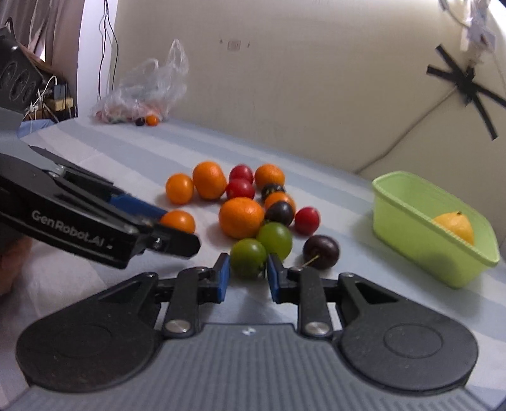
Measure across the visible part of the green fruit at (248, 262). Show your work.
Physical size ≈ 2.7 cm
Endpoints: (248, 238), (248, 278)
Size in the image = 278 - 238 = 40 px
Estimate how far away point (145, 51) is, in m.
0.567
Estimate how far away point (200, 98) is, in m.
0.548
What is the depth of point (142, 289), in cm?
7.7
